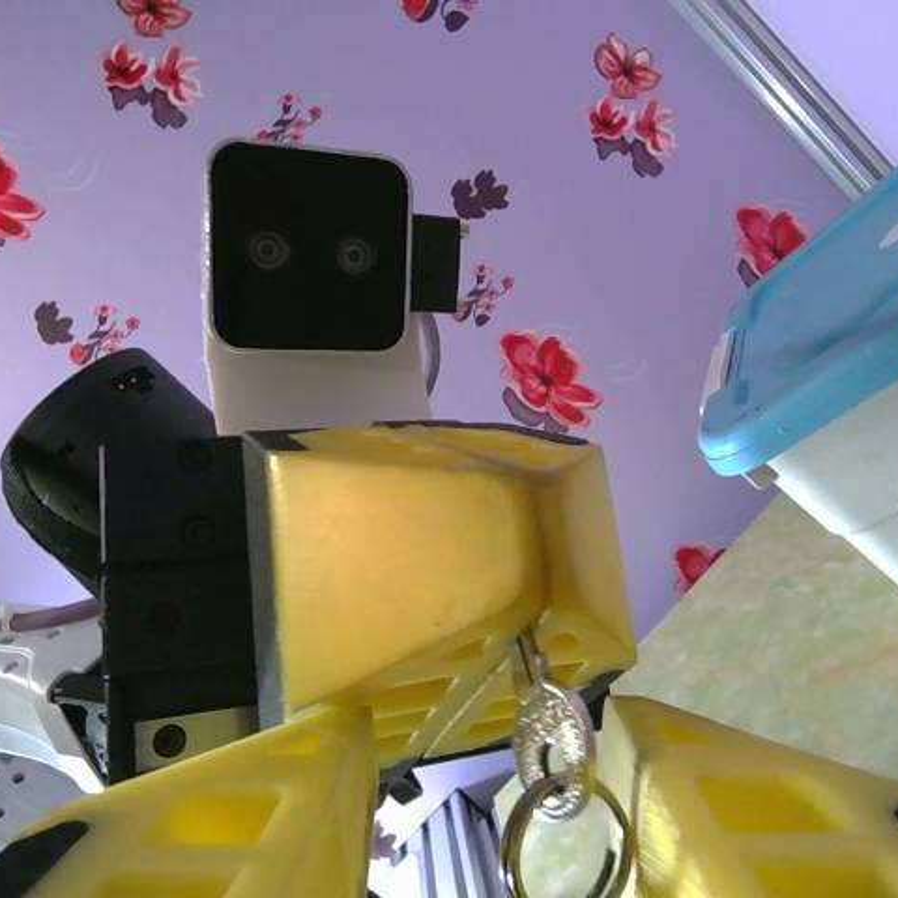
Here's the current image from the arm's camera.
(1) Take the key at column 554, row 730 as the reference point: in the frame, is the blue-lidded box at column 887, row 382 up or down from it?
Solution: up
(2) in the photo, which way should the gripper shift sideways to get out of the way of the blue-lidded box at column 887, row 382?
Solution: left
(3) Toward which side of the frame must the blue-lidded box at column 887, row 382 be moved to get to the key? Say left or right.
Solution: left
